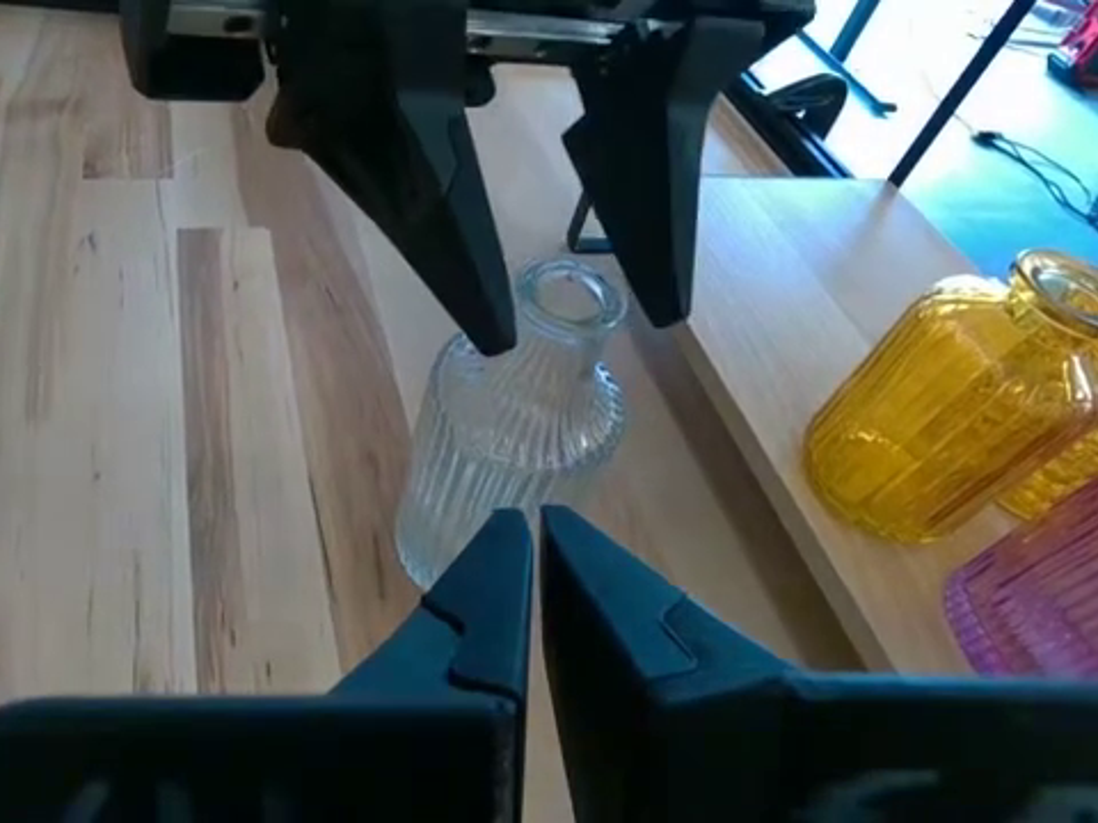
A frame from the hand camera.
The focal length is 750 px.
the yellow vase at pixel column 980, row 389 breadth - 5.9 cm
